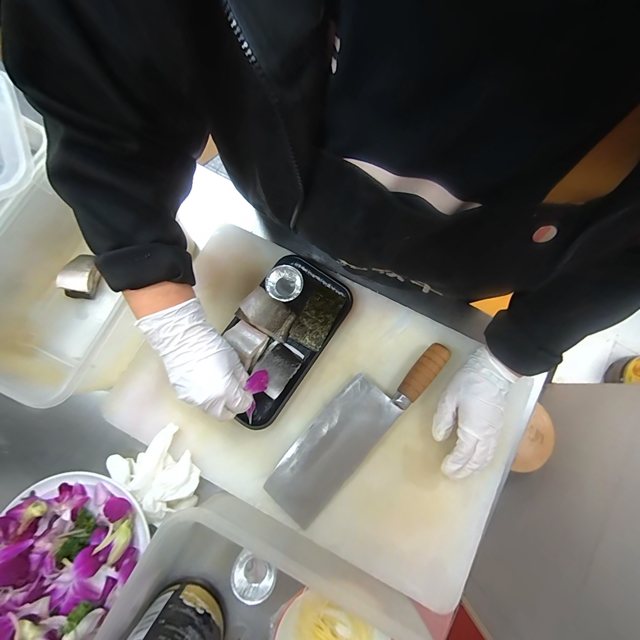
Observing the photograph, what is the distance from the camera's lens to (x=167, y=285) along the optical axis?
0.945 feet

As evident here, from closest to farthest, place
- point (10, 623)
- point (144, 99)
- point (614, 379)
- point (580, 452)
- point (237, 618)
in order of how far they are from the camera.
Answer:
1. point (144, 99)
2. point (10, 623)
3. point (237, 618)
4. point (580, 452)
5. point (614, 379)

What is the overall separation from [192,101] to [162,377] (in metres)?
0.35

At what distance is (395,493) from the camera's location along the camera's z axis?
0.40m

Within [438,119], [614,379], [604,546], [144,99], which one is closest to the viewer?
[438,119]

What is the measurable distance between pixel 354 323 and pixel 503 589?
1079 millimetres

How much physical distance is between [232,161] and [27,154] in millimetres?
339

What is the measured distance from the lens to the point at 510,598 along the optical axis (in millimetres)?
869

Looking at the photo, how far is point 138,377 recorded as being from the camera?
420 mm

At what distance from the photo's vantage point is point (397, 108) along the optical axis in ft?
0.56

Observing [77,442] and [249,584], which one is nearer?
[249,584]

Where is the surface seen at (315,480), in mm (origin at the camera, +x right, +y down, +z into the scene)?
(-6, 218, 393)

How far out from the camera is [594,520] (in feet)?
2.66

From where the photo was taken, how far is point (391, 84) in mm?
164

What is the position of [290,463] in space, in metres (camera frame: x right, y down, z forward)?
(-0.041, 0.197, 0.397)

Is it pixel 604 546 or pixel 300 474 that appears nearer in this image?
pixel 300 474

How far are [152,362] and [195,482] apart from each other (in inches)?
7.09

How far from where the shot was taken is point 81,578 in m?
0.32

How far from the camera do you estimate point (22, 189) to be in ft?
1.28

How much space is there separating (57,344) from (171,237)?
31.3cm

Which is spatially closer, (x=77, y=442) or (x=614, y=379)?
(x=77, y=442)

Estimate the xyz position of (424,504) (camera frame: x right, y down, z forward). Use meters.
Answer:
(0.143, 0.251, 0.392)
